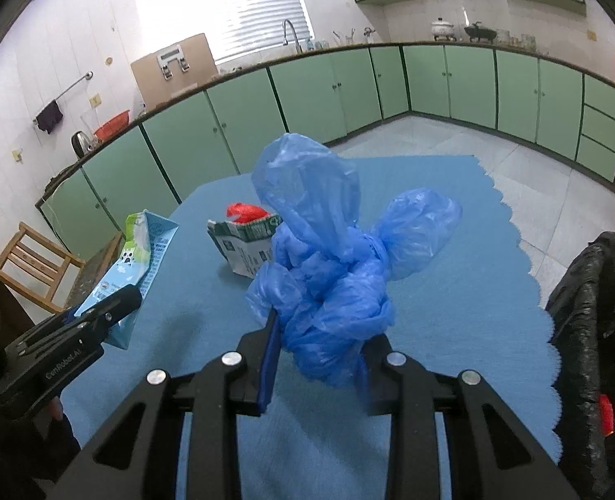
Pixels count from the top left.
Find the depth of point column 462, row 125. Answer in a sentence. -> The scene depth at point column 462, row 125 is 1.66 meters.
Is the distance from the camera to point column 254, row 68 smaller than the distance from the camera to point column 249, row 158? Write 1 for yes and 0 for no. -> 1
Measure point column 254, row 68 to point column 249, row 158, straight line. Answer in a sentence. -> Between point column 254, row 68 and point column 249, row 158, the distance is 0.61 meters.
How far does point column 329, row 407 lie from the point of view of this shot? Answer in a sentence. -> From the look of it, point column 329, row 407 is 0.15 meters from the camera.
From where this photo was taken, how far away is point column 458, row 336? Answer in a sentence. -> The scene depth at point column 458, row 336 is 0.16 meters.
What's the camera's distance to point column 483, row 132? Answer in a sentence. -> From the viewpoint of this photo, point column 483, row 132 is 1.51 meters away.
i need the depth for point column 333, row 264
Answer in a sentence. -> Point column 333, row 264 is at a depth of 0.10 meters.
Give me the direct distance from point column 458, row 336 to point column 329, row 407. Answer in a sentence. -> From point column 458, row 336 to point column 329, row 407 it is 0.11 meters.
